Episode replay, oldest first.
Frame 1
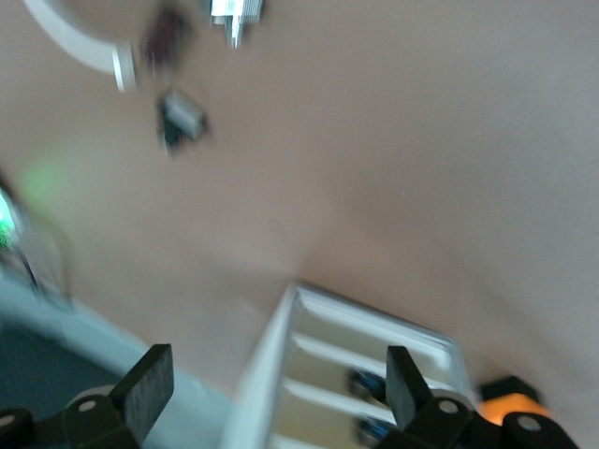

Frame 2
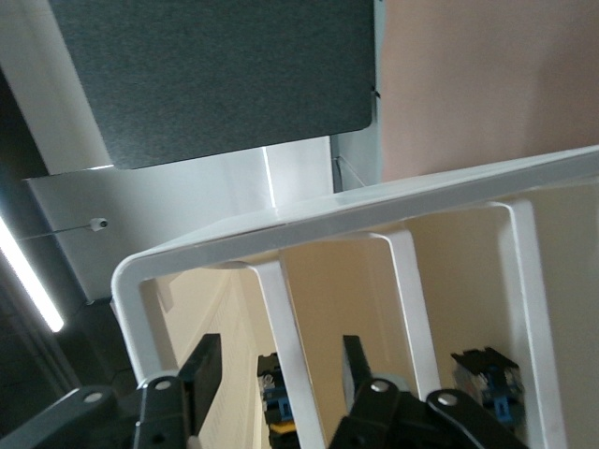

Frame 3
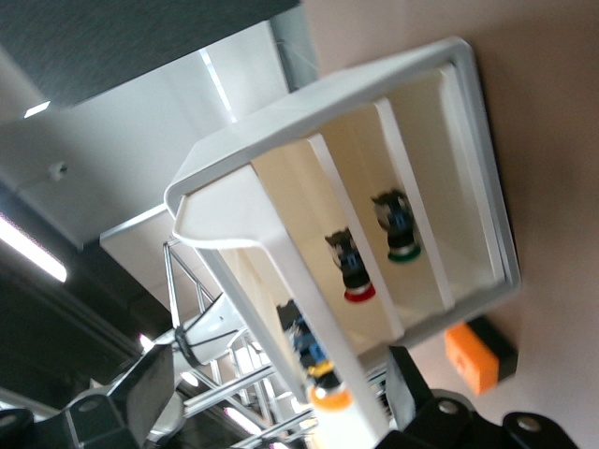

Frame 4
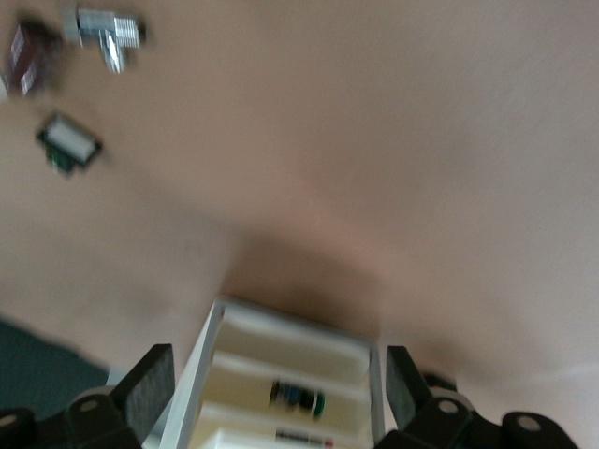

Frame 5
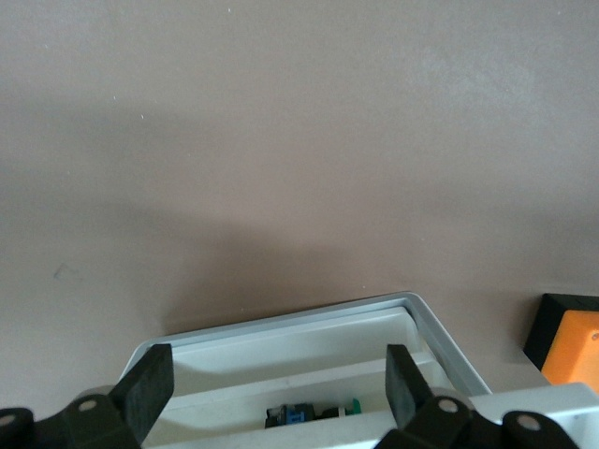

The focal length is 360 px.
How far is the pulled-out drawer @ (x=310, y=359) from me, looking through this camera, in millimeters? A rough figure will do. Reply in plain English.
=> It's 357mm away.
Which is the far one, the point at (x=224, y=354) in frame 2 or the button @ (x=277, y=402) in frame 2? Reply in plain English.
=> The point at (x=224, y=354) in frame 2 is further away.
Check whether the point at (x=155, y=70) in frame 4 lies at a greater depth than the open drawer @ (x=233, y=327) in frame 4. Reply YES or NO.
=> NO.
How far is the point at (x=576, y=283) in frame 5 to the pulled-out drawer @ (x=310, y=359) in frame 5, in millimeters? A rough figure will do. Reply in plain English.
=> roughly 283mm
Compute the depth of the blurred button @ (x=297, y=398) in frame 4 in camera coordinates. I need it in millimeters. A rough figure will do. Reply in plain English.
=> Somewhere near 530mm.
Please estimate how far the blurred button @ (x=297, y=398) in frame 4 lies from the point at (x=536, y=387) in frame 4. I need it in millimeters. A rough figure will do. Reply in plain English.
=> approx 450mm
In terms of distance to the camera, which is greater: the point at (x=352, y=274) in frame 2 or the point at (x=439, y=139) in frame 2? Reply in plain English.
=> The point at (x=439, y=139) in frame 2, by depth.
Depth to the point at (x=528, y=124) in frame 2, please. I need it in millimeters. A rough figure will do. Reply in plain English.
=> Approximately 297mm.
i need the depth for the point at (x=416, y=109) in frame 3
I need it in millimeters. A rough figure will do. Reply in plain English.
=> Estimated at 349mm.
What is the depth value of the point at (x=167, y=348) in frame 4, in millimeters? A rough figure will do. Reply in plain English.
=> It's roughly 149mm from the lens.
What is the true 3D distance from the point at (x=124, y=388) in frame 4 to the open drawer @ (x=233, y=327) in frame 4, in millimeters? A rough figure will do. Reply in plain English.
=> About 447mm, straight-line.
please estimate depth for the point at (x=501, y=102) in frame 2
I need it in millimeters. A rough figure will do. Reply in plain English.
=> Close to 323mm.
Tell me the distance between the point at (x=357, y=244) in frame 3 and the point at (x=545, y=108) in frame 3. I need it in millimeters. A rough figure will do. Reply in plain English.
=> Roughly 188mm.
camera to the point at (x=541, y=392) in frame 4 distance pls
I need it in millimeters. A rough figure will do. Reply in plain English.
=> About 665mm.
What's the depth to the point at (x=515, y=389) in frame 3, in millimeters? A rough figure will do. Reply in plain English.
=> Estimated at 553mm.
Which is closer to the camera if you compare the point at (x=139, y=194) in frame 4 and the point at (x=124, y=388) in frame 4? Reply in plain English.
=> The point at (x=124, y=388) in frame 4 sits closer.
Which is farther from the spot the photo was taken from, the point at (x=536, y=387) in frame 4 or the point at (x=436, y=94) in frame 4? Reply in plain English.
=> The point at (x=536, y=387) in frame 4 is further.
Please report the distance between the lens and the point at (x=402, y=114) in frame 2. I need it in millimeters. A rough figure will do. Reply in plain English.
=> Around 542mm.
